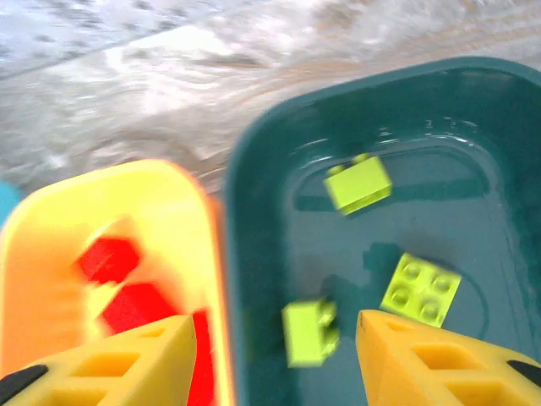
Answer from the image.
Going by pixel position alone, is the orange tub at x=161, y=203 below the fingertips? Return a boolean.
False
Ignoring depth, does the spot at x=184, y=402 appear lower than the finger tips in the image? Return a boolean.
True
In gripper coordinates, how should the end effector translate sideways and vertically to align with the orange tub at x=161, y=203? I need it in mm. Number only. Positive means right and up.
[-85, -36]
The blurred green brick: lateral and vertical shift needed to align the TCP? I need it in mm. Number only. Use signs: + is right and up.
[+21, -69]
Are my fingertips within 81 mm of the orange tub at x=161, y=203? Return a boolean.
False
